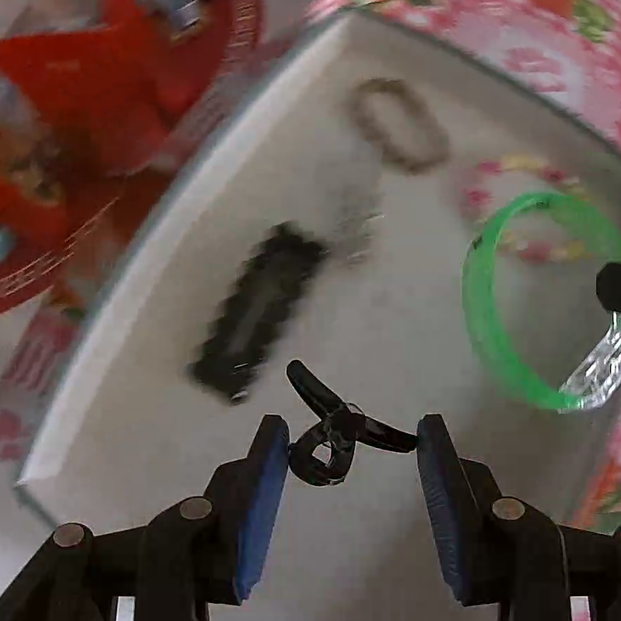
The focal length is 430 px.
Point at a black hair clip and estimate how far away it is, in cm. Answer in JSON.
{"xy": [335, 433], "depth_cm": 12.0}
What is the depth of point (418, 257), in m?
0.196
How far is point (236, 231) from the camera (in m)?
0.194
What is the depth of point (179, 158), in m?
0.188
